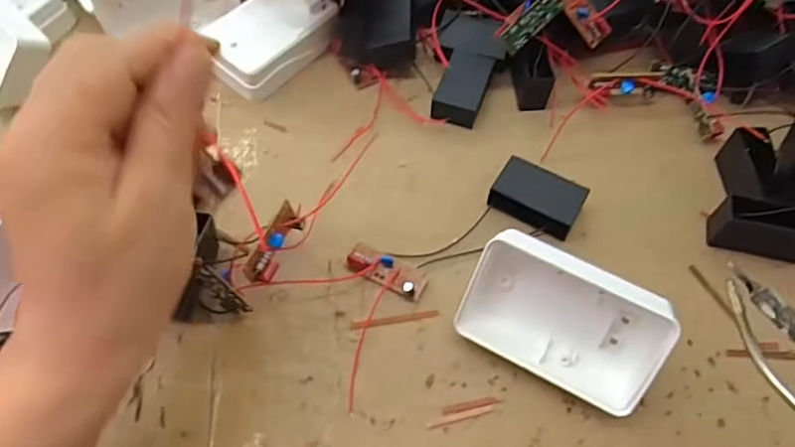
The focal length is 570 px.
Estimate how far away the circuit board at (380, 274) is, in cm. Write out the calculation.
Endpoints: (349, 252), (424, 289)
Physical size ≈ 4.5 cm
Size in pixels = √((424 - 349)² + (289 - 252)²) = 84 px
Depth = focal length · physical size / size in pixels = 570 · 4.5 / 84 = 30.5 cm
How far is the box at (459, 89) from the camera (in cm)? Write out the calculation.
Endpoints: (476, 53), (449, 123)
Physical size ≈ 4.8 cm
Size in pixels = √((476 - 449)² + (123 - 53)²) = 75 px
Depth = focal length · physical size / size in pixels = 570 · 4.8 / 75 = 36.5 cm
